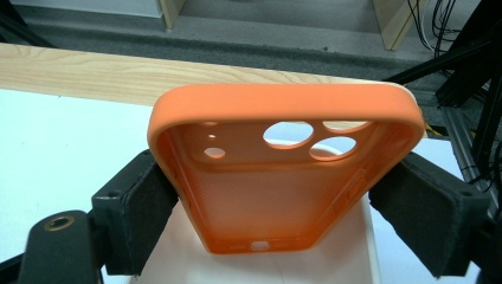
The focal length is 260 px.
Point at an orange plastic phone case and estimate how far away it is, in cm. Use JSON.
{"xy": [266, 192], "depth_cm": 9.9}
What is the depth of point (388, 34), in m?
1.309
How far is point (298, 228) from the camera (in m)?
0.162
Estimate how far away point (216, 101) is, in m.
0.057
